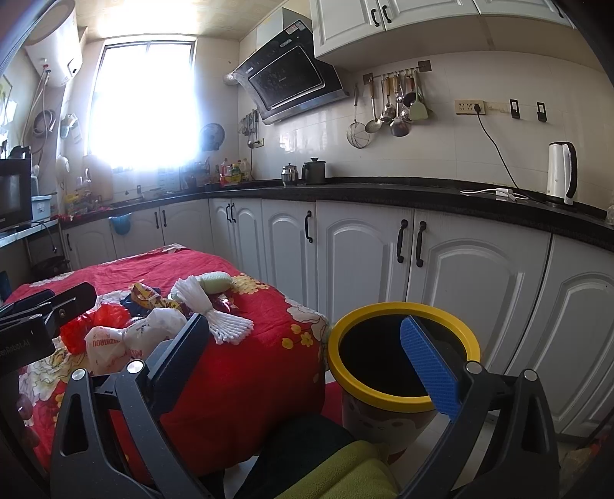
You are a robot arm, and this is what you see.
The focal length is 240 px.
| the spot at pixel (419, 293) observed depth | 632 millimeters |
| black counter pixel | (384, 192) |
